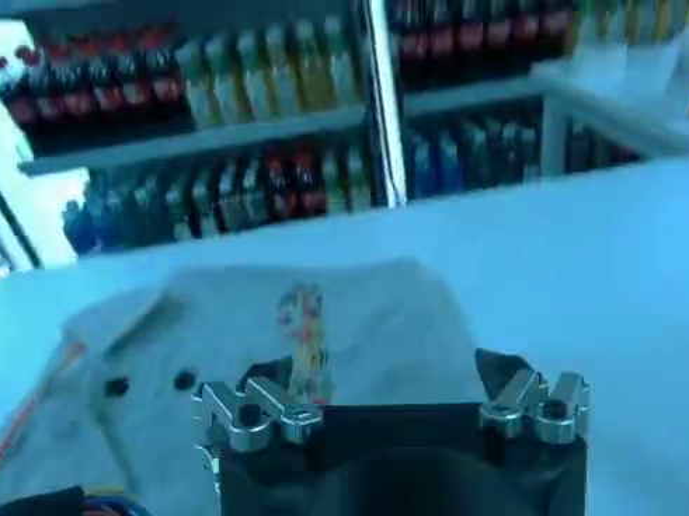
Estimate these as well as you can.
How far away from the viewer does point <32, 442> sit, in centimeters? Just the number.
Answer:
30.8
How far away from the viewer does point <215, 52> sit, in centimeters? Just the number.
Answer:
113.6
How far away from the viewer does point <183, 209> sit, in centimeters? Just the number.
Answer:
130.7
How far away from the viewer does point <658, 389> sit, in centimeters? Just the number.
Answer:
25.6
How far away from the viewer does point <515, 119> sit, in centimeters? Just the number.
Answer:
131.4
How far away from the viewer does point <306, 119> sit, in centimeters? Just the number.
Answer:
117.2
